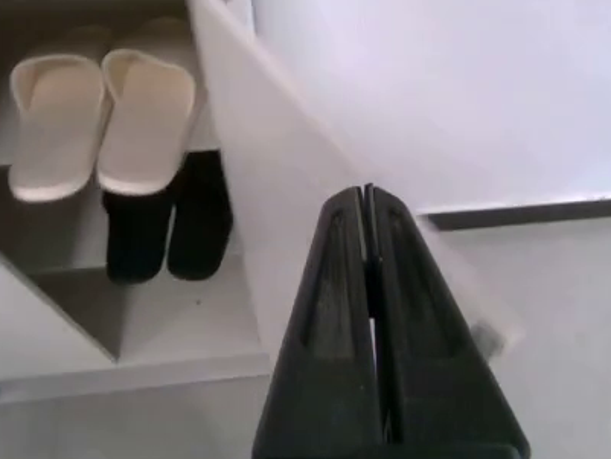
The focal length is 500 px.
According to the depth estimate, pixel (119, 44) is 54 cm from the camera.
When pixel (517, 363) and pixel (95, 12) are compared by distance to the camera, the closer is pixel (95, 12).
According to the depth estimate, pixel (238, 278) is 95 cm from the camera.
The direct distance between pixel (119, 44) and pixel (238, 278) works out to 50 cm.
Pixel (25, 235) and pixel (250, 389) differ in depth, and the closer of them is pixel (25, 235).
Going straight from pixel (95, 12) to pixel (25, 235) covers 34 cm.
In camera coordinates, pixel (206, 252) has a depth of 70 cm.
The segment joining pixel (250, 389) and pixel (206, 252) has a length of 40 cm.
